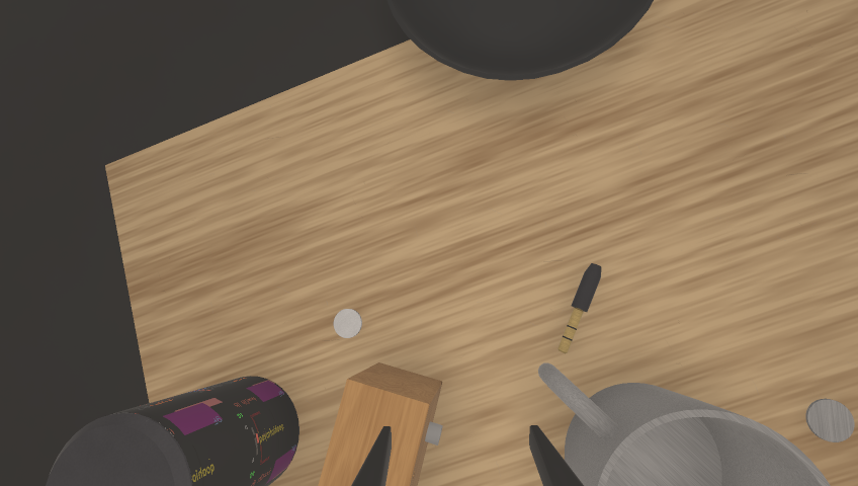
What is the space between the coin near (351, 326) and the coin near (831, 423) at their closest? roughly 28 cm
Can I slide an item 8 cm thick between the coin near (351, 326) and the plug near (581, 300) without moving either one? yes
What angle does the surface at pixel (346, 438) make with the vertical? roughly 90 deg
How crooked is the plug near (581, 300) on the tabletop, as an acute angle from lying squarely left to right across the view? roughly 66 deg
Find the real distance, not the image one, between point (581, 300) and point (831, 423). roughly 15 cm
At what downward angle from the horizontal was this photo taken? roughly 78 deg
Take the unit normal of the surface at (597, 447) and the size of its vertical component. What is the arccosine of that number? roughly 88 deg
